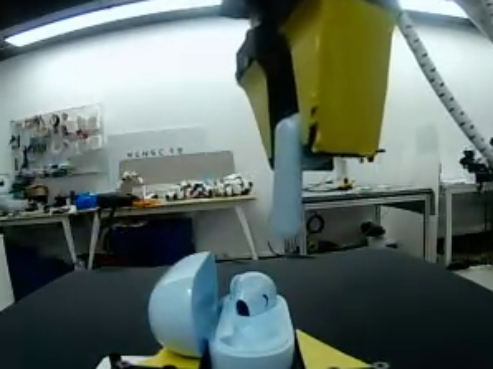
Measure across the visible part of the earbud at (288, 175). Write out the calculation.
Actual size ≈ 3.3 cm
Edge pixels: (285, 242), (292, 115)
Size in pixels = sqrt((292 - 285)^2 + (242 - 115)^2) = 127 px
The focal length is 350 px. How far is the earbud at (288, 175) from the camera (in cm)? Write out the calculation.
Depth = focal length * actual size / size in pixels = 350 * 3.3 / 127 = 9.1 cm
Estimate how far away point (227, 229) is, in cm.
301.6
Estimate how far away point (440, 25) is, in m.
3.010
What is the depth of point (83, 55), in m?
3.009
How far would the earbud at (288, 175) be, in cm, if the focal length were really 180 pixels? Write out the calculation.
Depth = focal length * actual size / size in pixels = 180 * 3.3 / 127 = 4.7 cm
